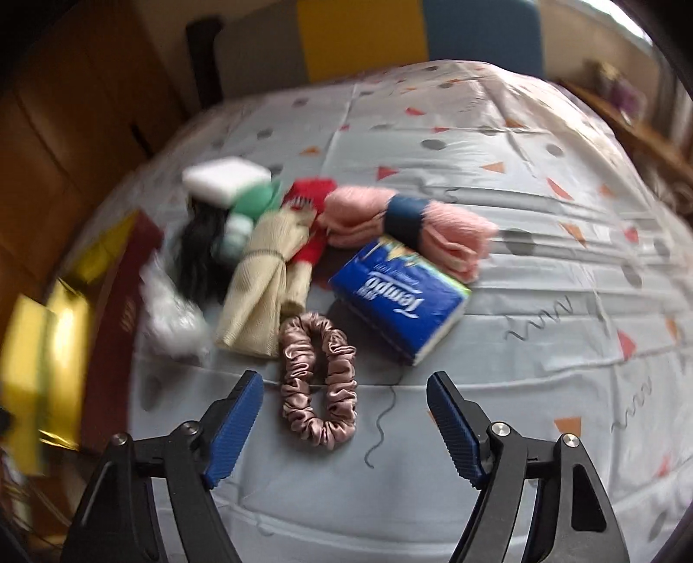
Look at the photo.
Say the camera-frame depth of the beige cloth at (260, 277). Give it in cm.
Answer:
Approximately 16.0 centimeters
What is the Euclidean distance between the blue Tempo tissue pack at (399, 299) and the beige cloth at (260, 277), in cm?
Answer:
Approximately 8.5 centimeters
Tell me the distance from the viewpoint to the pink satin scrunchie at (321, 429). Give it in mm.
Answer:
Approximately 133 millimeters
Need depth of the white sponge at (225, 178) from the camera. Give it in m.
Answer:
Approximately 0.207 meters
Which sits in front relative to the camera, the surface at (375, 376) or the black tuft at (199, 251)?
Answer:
The surface at (375, 376)
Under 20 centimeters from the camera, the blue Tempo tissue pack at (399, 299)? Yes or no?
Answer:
Yes
